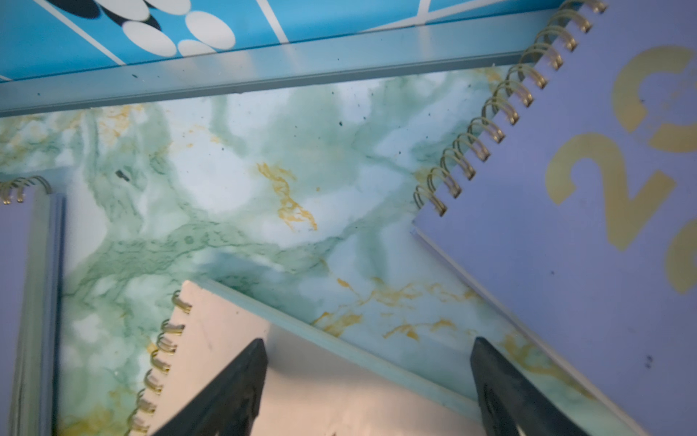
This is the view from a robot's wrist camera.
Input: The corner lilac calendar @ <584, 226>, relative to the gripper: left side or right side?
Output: right
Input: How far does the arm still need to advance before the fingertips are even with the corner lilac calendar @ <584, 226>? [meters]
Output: 0.01 meters
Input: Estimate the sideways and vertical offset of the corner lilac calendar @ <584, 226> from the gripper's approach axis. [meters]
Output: right by 0.08 meters / up by 0.05 meters
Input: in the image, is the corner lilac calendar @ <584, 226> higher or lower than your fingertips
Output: higher
